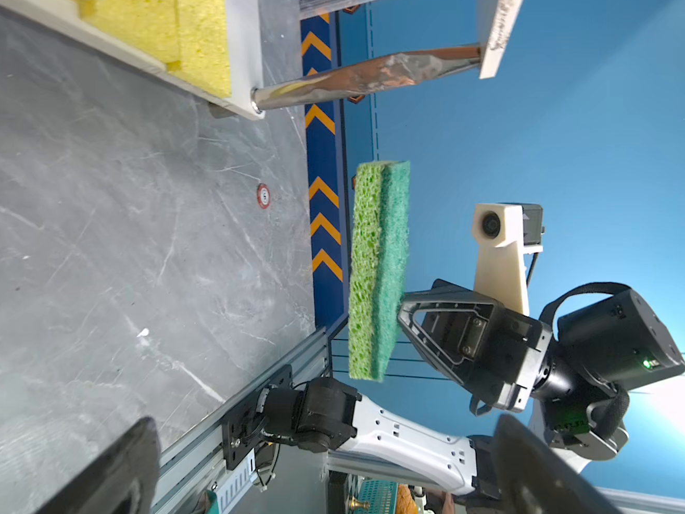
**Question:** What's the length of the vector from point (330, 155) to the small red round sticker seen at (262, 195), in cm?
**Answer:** Around 30.2 centimetres.

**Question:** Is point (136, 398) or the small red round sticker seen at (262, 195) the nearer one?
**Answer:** Point (136, 398) is closer to the camera.

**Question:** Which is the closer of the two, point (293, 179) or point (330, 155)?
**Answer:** Going with point (293, 179).

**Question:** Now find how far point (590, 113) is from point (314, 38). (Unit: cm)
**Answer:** 60.9 centimetres or so.

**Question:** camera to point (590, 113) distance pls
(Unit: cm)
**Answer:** Point (590, 113) sits about 67.8 centimetres away.

